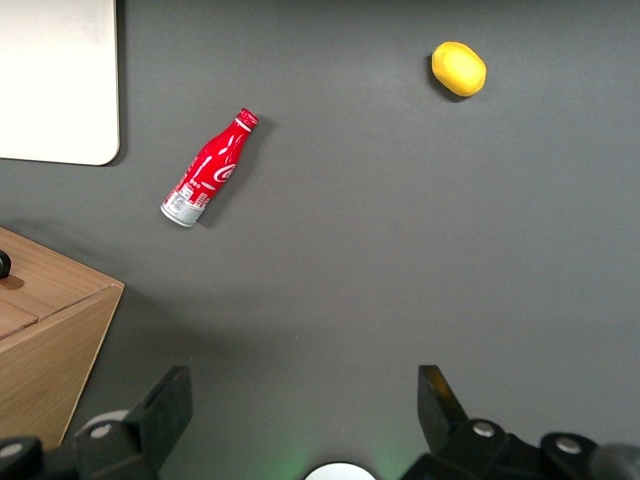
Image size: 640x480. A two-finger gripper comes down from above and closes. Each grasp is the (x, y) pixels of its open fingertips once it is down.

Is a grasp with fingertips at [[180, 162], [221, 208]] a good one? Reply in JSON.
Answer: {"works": true}

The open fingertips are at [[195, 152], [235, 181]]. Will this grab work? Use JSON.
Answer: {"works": true}

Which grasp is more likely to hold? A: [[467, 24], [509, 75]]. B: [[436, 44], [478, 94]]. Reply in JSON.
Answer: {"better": "B", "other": "misses"}

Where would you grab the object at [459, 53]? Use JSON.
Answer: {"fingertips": [[439, 92], [474, 48]]}

